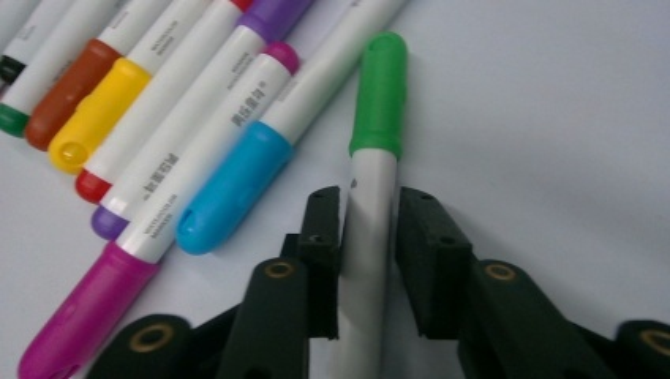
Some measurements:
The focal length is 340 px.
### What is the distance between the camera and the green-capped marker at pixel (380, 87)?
About 10.1 centimeters.

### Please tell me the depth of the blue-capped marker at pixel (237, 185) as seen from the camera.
About 11.2 centimeters.

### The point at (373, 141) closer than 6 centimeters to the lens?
No.

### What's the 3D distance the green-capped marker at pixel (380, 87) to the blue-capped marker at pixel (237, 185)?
About 5.4 centimeters.

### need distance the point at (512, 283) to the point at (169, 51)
About 14.0 centimeters.

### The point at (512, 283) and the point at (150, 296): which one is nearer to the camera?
The point at (512, 283).

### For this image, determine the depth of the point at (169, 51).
About 13.4 centimeters.

